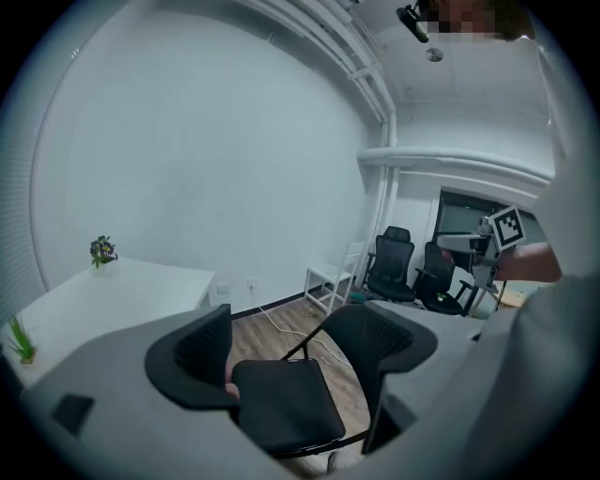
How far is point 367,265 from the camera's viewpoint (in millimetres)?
1452

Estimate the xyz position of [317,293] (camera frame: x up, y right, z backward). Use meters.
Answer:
(-0.769, 0.257, -1.838)

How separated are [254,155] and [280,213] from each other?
52.4 cm

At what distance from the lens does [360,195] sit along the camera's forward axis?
210.6 cm

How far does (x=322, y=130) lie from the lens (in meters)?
1.316

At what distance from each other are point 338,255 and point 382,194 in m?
1.126

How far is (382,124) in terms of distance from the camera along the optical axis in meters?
1.669

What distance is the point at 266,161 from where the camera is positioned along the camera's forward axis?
1.029 m

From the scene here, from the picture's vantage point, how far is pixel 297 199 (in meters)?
1.315

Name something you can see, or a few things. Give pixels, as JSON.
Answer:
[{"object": "chair", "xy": [282, 406]}]

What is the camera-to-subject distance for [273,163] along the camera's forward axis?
3.502 ft

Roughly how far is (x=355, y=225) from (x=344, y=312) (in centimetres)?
192.5

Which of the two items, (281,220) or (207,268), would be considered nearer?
(207,268)

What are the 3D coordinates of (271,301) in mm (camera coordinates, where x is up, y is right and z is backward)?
(-670, -284, -1394)

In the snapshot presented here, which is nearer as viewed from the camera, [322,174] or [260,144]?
[260,144]

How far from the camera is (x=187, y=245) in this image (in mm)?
796

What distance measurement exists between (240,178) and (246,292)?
0.956 meters

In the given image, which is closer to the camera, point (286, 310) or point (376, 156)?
point (286, 310)
